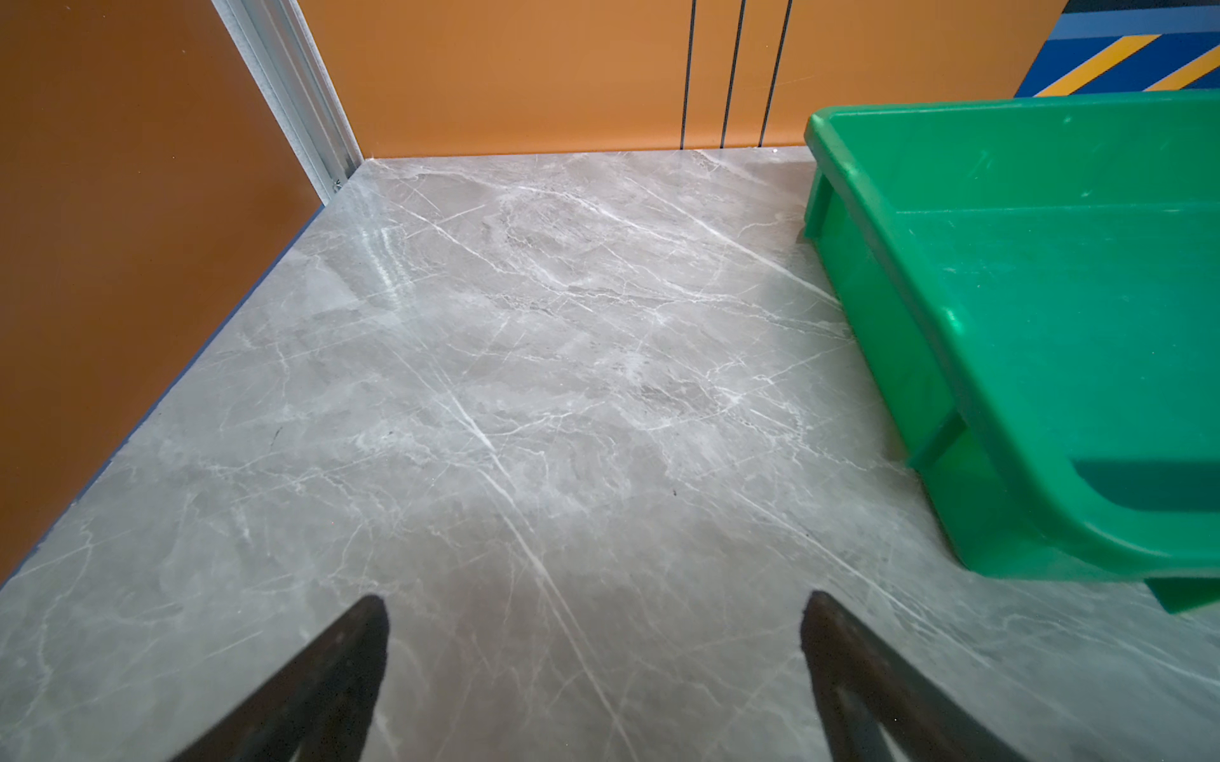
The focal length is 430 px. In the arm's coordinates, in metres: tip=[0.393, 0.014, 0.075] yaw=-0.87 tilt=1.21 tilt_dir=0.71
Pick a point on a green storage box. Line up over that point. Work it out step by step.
Green storage box: at (1055, 297)
Where the gripper would land: (606, 673)
Gap right in the image: about 0.244 m
Gap up in the image: about 0.154 m
Image right, in the arm's axes = (cos(yaw), sin(yaw)) = (cos(-0.87), sin(-0.87)) = (0.645, -0.764)
Image up, in the arm's axes = (-sin(yaw), cos(yaw)) = (0.764, 0.645)
Move = gap right * image right + gap up * image up = 0.244 * (0.645, -0.764) + 0.154 * (0.764, 0.645) = (0.275, -0.087) m
Target = tip + move = (0.393, 0.014) + (0.275, -0.087) = (0.668, -0.073) m
Distance to move = sqrt(0.275^2 + (-0.087)^2) = 0.288 m
Already lined up (within 0.02 m)? 0.288 >= 0.02, so no
